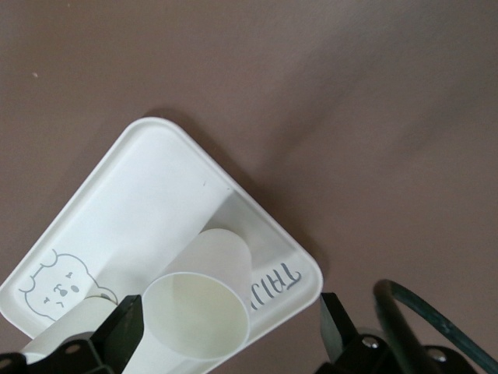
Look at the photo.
**20 cm forward along the gripper axis — would that still leave it short of the tray @ 149,178? Answer yes or no.**
no

**How much should the claw move across and up or down to aim at the tray @ 149,178 in centimeters? Round it.**
8 cm left, 6 cm up

